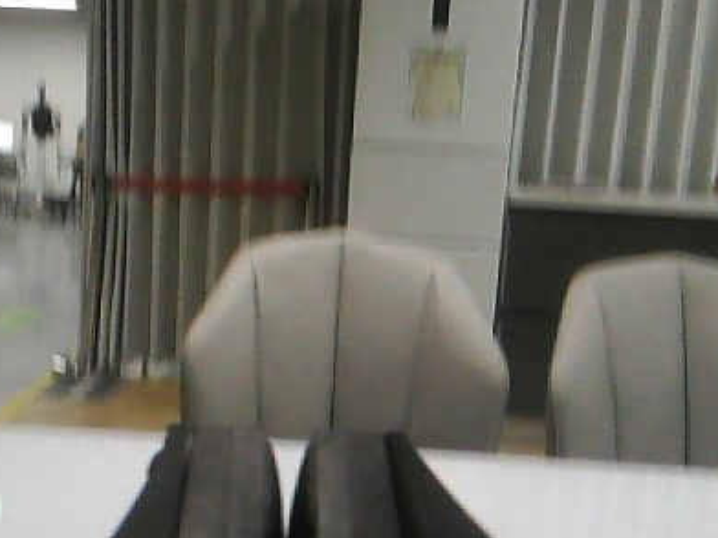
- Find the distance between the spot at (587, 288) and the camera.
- About 1.38 metres
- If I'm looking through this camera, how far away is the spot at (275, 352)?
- About 1.36 metres
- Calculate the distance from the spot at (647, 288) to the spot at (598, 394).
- About 0.20 metres
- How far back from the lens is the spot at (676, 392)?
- About 1.39 metres
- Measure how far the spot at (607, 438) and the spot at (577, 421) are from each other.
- About 0.08 metres
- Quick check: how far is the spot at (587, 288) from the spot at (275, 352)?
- About 0.48 metres
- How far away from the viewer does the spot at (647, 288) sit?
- About 1.41 metres
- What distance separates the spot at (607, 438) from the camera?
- About 1.32 metres
